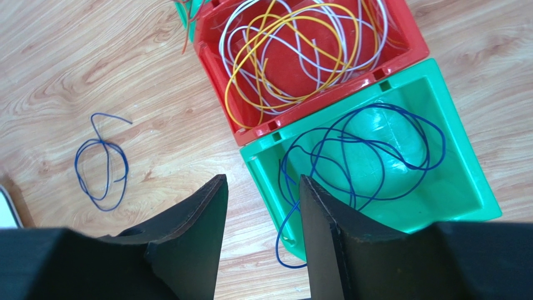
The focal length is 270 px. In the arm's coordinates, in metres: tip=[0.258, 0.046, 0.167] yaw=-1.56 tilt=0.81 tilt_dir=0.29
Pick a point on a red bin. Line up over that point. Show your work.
Red bin: at (325, 100)
Spot straight below the gripper: (302, 149)
Gap right in the image ≈ 0.029 m
Gap up in the image ≈ 0.048 m
Image right, in the arm's axes = (cos(yaw), sin(yaw)) = (cos(-1.56), sin(-1.56)) = (0.011, -1.000)
Image up, in the arm's axes = (-sin(yaw), cos(yaw)) = (1.000, 0.011)
Move = gap right * image right + gap up * image up = 0.029 * (0.011, -1.000) + 0.048 * (1.000, 0.011) = (0.048, -0.028) m
Target = tip + move = (0.258, 0.046) + (0.048, -0.028) = (0.306, 0.018) m
Length of the move = sqrt(0.048^2 + (-0.028)^2) = 0.056 m
Lined up already (within 0.02 m)? 0.056 >= 0.02, so no
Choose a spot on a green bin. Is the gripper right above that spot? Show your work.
Green bin: at (481, 188)
Spot straight below the gripper: (302, 149)
Gap right in the image ≈ 0.136 m
Gap up in the image ≈ -0.014 m
Image right, in the arm's axes = (cos(yaw), sin(yaw)) = (cos(-1.56), sin(-1.56)) = (0.011, -1.000)
Image up, in the arm's axes = (-sin(yaw), cos(yaw)) = (1.000, 0.011)
Move = gap right * image right + gap up * image up = 0.136 * (0.011, -1.000) + (-0.014) * (1.000, 0.011) = (-0.013, -0.136) m
Target = tip + move = (0.258, 0.046) + (-0.013, -0.136) = (0.245, -0.090) m
Length of the move = sqrt((-0.013)^2 + (-0.136)^2) = 0.137 m
Lined up (within 0.02 m)? 0.137 >= 0.02, so no
